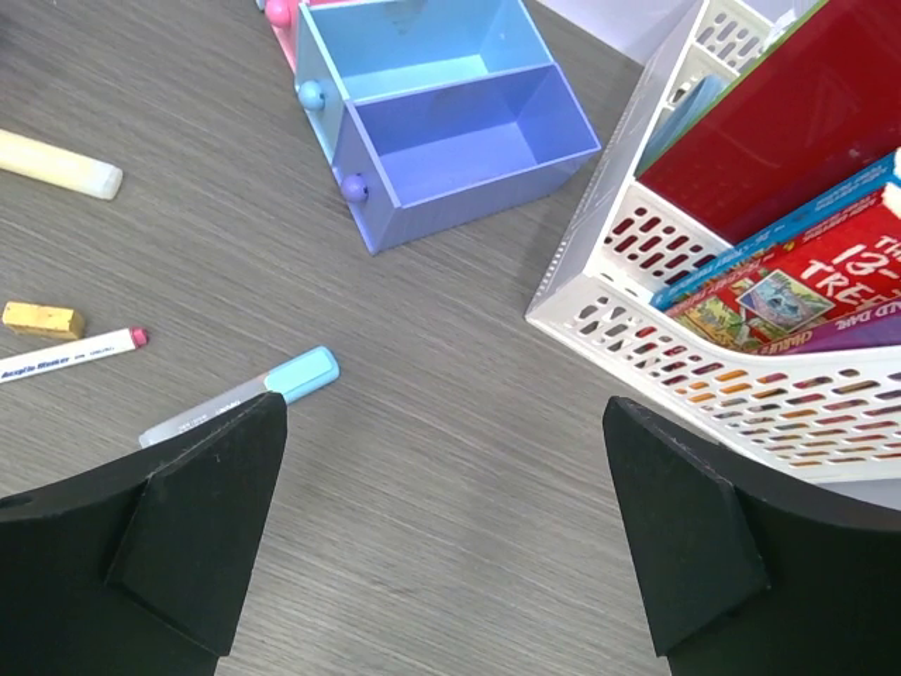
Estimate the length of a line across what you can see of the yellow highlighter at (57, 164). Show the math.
Actual span: about 2.3 cm
Opposite edges: (52, 184), (62, 149)
Span in the image = sqrt((62 - 52)^2 + (184 - 149)^2) = 36 px
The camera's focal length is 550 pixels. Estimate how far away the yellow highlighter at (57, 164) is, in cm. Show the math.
Distance = focal length * actual span / span in the image = 550 * 2.3 / 36 = 35.1 cm
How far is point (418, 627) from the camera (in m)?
0.326
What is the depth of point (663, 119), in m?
0.390
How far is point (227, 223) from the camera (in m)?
0.367
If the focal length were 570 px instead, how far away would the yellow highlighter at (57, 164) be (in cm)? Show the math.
Distance = focal length * actual span / span in the image = 570 * 2.3 / 36 = 36.4 cm
